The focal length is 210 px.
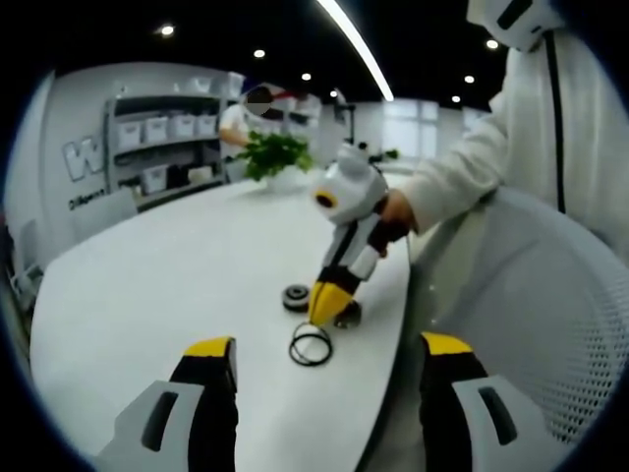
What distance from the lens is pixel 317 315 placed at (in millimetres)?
204

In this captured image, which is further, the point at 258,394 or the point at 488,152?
the point at 488,152

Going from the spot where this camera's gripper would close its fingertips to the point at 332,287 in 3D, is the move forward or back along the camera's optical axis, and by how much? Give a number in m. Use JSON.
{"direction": "forward", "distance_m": 0.088}

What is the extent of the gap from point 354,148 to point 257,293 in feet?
0.771

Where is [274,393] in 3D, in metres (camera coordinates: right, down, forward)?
(-0.044, 0.141, 0.153)

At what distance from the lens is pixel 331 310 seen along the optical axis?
0.664 ft

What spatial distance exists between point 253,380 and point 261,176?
2.867ft

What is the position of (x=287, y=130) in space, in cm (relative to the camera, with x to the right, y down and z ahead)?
(-61.4, -199.8, 334.2)

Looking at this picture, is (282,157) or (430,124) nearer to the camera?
(282,157)

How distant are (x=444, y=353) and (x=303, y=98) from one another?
4836 millimetres

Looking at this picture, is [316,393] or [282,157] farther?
[282,157]

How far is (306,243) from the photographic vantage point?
0.447 meters

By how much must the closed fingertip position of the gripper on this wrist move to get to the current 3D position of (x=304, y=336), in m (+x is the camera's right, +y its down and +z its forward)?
(-0.023, 0.050, 0.105)

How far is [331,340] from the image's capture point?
0.708 feet

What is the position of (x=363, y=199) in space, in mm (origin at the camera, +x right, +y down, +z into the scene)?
(43, -44, 209)

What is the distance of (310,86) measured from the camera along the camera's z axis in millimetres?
3820

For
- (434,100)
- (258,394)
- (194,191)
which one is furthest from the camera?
(434,100)

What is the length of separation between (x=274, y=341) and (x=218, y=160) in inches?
123.67

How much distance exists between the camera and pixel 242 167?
136.6cm

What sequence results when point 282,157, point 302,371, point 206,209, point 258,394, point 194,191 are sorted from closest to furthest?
point 258,394 → point 302,371 → point 206,209 → point 282,157 → point 194,191

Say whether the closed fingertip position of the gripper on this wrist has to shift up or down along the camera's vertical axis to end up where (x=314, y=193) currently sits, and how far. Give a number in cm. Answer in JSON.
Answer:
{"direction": "up", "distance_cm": 11.3}

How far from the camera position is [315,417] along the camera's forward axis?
0.132m

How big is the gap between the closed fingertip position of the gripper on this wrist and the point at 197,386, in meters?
0.079

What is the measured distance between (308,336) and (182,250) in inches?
14.95

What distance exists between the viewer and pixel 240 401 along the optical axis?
0.139 metres

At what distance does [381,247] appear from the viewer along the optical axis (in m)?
0.219

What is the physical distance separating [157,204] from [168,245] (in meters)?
2.245
